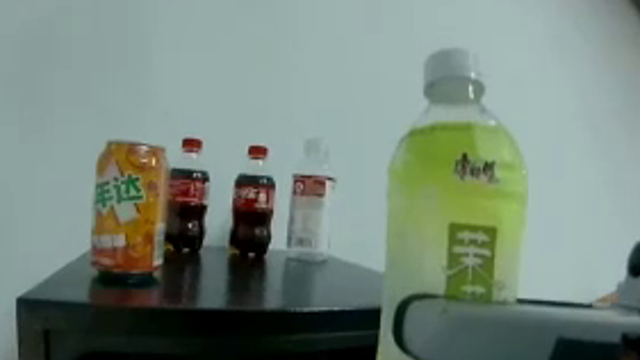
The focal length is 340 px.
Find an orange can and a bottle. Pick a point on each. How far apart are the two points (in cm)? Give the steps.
Orange can: at (128, 222), depth ≈ 26.6 cm
Bottle: at (458, 169), depth ≈ 12.8 cm
Difference in the image plane ≈ 19.4 cm
Depth difference = 26.6 - 12.8 = 13.8 cm
Distance = √(difference in the image plane² + depth difference²) = √(19.4² + 13.8²) = 23.8 cm
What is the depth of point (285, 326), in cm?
24.1
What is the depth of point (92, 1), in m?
0.515
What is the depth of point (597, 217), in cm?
113.7
